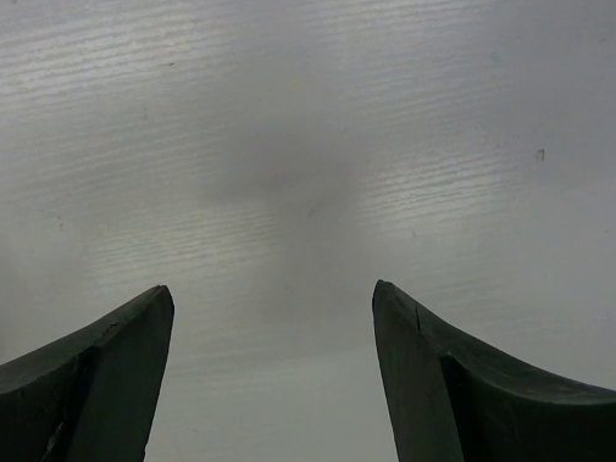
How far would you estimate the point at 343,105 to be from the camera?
197mm

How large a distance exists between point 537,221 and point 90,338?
0.192 metres

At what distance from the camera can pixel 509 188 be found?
0.695 ft

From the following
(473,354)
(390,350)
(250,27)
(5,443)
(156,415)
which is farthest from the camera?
(156,415)

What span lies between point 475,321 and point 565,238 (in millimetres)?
56

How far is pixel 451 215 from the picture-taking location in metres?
0.215

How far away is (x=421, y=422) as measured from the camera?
0.321 feet

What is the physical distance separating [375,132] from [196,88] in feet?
0.246

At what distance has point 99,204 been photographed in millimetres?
208

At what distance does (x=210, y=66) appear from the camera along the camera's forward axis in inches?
7.49

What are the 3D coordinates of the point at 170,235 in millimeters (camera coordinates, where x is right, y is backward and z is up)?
(-62, -215, -2)

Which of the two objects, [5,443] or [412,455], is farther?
[412,455]

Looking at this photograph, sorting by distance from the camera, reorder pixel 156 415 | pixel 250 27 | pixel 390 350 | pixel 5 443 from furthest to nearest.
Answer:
pixel 156 415, pixel 250 27, pixel 390 350, pixel 5 443

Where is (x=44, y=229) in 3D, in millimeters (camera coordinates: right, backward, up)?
(-119, -212, 1)

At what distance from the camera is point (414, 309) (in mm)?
117

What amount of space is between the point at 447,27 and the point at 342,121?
54 mm

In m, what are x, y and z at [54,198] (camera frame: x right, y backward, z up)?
(-0.112, -0.207, 0.015)

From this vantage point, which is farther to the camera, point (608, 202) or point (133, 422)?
point (608, 202)

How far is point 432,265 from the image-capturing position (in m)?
0.224

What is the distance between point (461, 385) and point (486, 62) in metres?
0.156

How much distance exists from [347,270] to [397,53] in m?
0.095

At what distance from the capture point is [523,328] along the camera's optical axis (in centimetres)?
23.7
